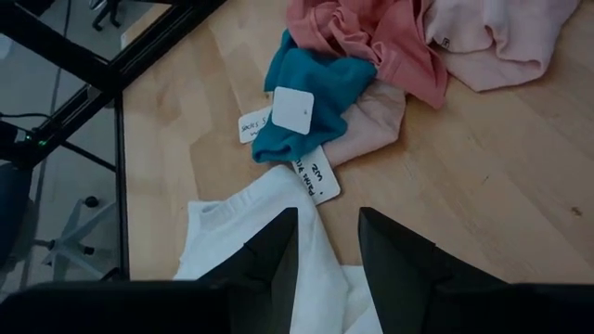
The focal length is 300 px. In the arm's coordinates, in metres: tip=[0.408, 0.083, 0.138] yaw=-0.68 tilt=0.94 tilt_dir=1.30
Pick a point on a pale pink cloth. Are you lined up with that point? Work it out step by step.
Pale pink cloth: at (374, 115)
Where the gripper would land, going straight down: (407, 273)
Gap right in the picture: about -0.003 m
Gap up in the picture: about 0.130 m
Picture right, in the arm's axes = (cos(yaw), sin(yaw)) = (cos(-0.68), sin(-0.68)) = (0.778, -0.629)
Picture up, in the arm's axes = (-sin(yaw), cos(yaw)) = (0.629, 0.778)
Move = gap right * picture right + gap up * picture up = -0.003 * (0.778, -0.629) + 0.130 * (0.629, 0.778) = (0.079, 0.103) m
New position = tip + move = (0.408, 0.083) + (0.079, 0.103) = (0.487, 0.186) m
Length of the move = sqrt(0.079^2 + 0.103^2) = 0.130 m
Lined up (within 0.02 m)? 0.130 >= 0.02, so no
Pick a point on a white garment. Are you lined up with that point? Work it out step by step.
White garment: at (225, 222)
Where the gripper would land, going straight down: (407, 273)
Gap right in the picture: about -0.150 m
Gap up in the picture: about 0.051 m
Picture right, in the arm's axes = (cos(yaw), sin(yaw)) = (cos(-0.68), sin(-0.68)) = (0.778, -0.629)
Picture up, in the arm's axes = (-sin(yaw), cos(yaw)) = (0.629, 0.778)
Move = gap right * picture right + gap up * picture up = -0.150 * (0.778, -0.629) + 0.051 * (0.629, 0.778) = (-0.085, 0.134) m
New position = tip + move = (0.408, 0.083) + (-0.085, 0.134) = (0.323, 0.217) m
Length of the move = sqrt((-0.085)^2 + 0.134^2) = 0.159 m
Lined up (within 0.02 m)? 0.159 >= 0.02, so no
